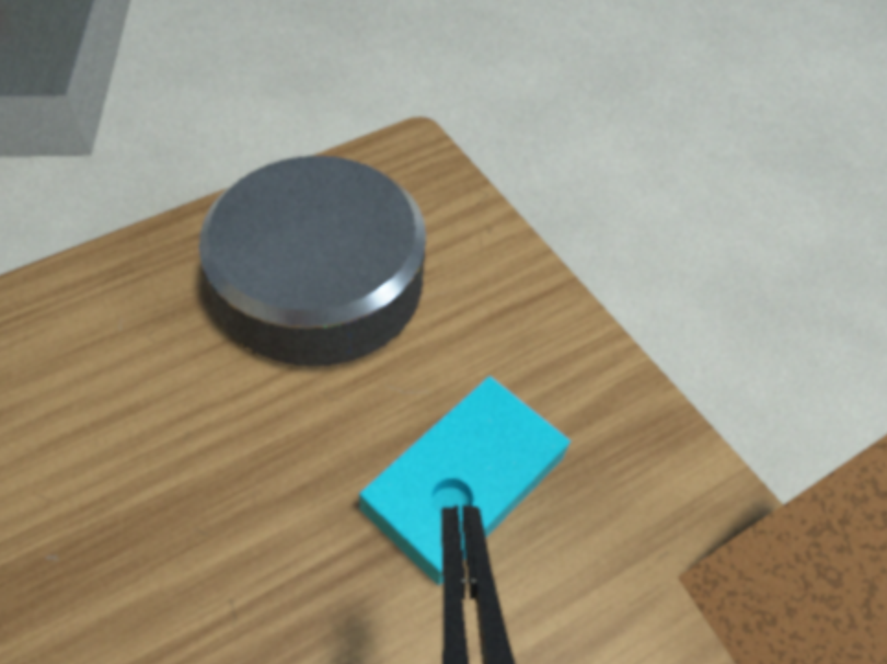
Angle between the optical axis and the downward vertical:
35 deg
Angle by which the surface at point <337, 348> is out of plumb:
0 deg
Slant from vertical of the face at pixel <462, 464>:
90 deg
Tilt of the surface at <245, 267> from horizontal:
0 deg
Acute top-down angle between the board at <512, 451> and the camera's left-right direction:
47 deg
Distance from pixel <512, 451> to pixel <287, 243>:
11.0 cm
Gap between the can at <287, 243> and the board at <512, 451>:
4.0 cm
